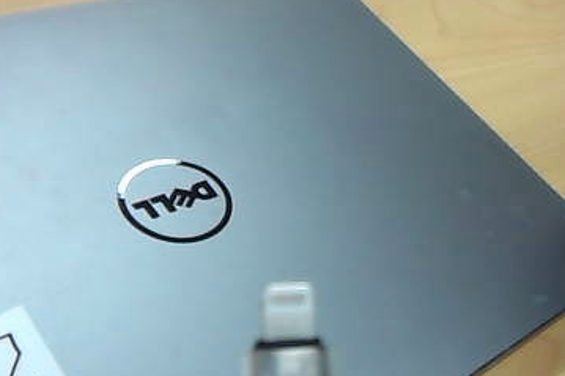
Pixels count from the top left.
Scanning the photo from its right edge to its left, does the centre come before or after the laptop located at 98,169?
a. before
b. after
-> a. before
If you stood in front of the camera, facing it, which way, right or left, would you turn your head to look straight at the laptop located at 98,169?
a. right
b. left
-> a. right
